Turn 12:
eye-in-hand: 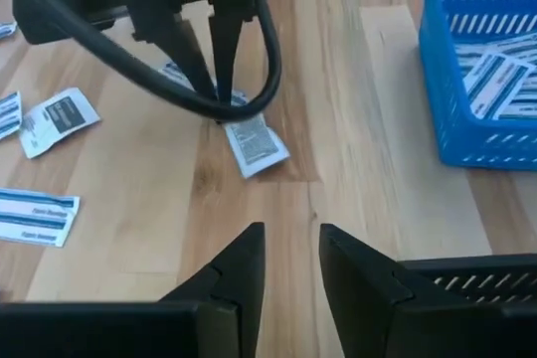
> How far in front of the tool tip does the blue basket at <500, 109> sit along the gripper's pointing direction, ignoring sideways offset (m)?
Ignoring sideways offset, the blue basket at <500, 109> is ahead of the fingertips along the approach axis by 0.123 metres.
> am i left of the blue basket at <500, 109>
yes
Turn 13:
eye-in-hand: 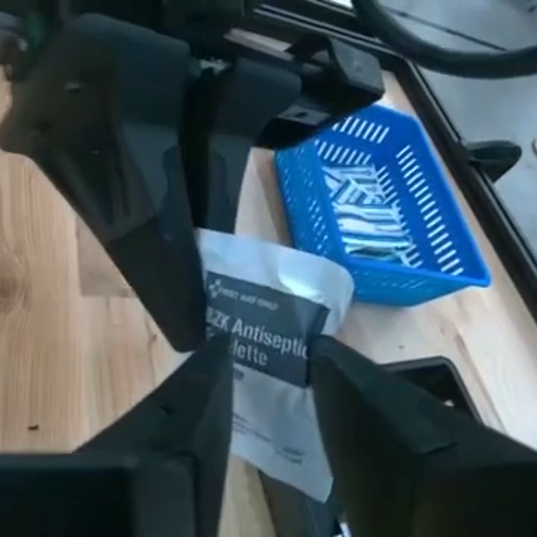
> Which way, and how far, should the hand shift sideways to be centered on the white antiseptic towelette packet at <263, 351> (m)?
The off-center distance of the white antiseptic towelette packet at <263, 351> from the gripper centerline is 0.002 metres to the left.
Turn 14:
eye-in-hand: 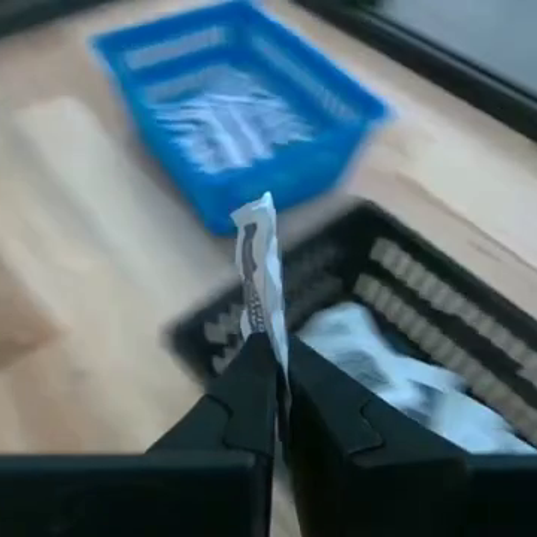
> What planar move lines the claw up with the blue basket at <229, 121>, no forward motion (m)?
The gripper is lined up with the blue basket at <229, 121> once it moves 0.010 metres to the left and 0.036 metres up.
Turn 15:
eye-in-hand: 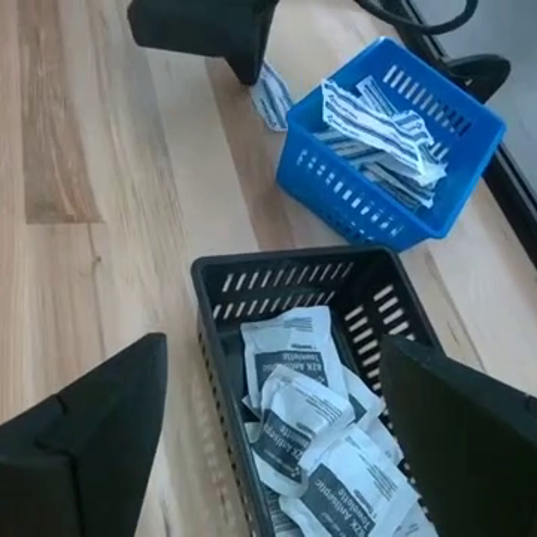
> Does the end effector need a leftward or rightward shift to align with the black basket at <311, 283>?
To reach the black basket at <311, 283>, the hand has to go right.
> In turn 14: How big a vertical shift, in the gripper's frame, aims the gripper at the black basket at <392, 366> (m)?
In the eye-in-hand camera, the up/down gap between the gripper's aim and the black basket at <392, 366> is 0.059 metres down.
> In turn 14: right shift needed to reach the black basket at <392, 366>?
yes
